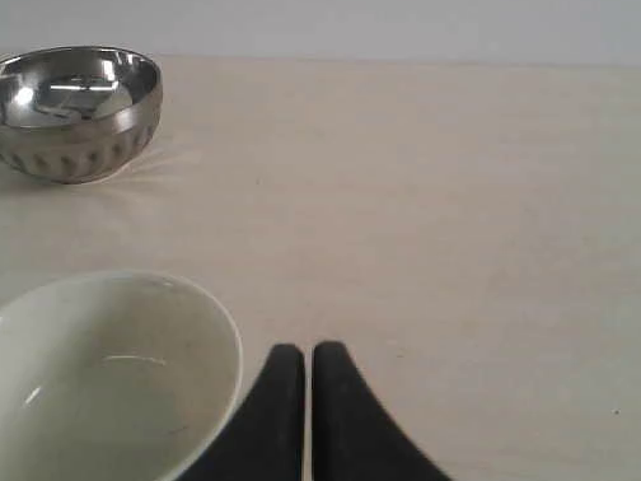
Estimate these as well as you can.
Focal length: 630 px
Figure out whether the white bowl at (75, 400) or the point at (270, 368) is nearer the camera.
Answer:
The point at (270, 368) sits closer.
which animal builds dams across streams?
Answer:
The beaver
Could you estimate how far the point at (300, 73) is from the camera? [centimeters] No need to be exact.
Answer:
62 centimetres.
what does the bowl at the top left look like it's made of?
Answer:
It looks like shiny metal.
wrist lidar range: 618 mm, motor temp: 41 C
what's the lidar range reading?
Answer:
The lidar range reads 618 mm.
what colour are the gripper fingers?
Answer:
The gripper fingers are black.
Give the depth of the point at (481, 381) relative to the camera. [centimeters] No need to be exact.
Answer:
Approximately 33 centimetres.
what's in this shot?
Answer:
Two bowls sit on the left of a pale tabletop, with the gripper's two fingers reaching in from the bottom edge.
